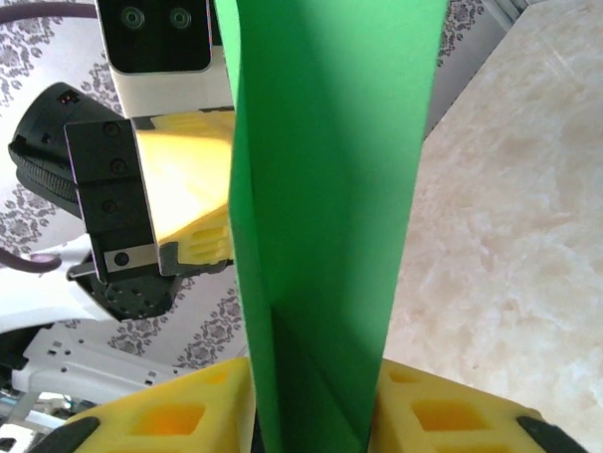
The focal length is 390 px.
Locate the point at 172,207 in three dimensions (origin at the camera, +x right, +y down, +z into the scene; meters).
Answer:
(-0.036, -0.005, 0.110)

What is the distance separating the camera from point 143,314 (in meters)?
0.293

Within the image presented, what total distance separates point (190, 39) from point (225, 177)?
95mm

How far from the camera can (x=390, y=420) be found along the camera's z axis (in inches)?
2.55

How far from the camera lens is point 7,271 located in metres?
0.315

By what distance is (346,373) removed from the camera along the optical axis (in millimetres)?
73

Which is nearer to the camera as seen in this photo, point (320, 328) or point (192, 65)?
point (320, 328)

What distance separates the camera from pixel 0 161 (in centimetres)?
63.7

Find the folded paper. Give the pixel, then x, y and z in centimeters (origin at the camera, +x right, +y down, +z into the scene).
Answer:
[326,165], at (0.4, -1.0, 6.6)

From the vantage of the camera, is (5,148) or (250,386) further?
(5,148)

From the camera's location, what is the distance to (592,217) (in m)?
0.358

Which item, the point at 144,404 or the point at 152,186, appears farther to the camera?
the point at 152,186

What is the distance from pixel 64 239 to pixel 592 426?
0.760 metres

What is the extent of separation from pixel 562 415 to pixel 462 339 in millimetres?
117

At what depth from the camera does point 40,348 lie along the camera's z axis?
409 millimetres

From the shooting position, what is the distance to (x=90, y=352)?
434 mm

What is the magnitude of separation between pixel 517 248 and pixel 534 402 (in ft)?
0.520

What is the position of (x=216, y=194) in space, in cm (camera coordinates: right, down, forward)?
(-2.3, -0.8, 10.5)
